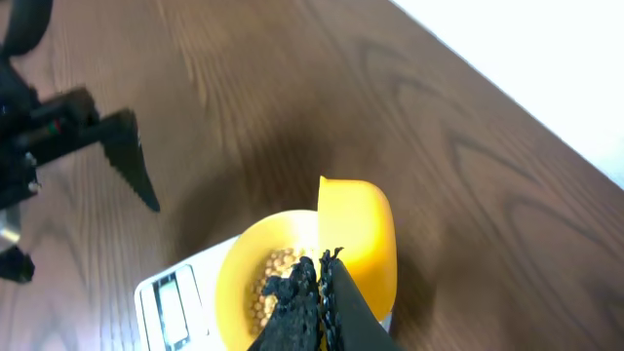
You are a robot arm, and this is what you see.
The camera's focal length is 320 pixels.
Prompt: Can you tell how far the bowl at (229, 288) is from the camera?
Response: Depth: 9.4 in.

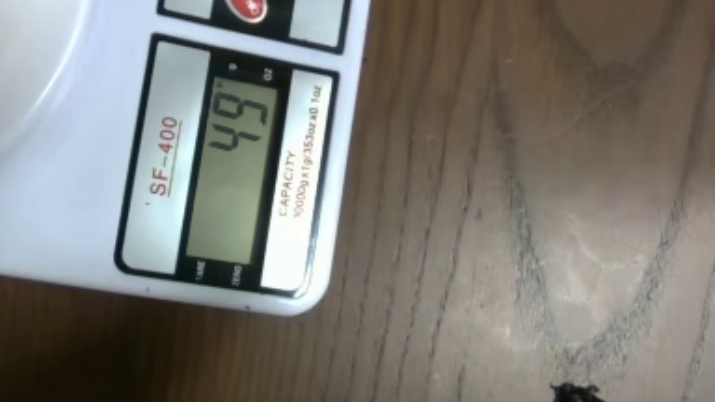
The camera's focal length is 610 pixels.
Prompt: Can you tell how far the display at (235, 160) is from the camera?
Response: Depth: 6.8 in.

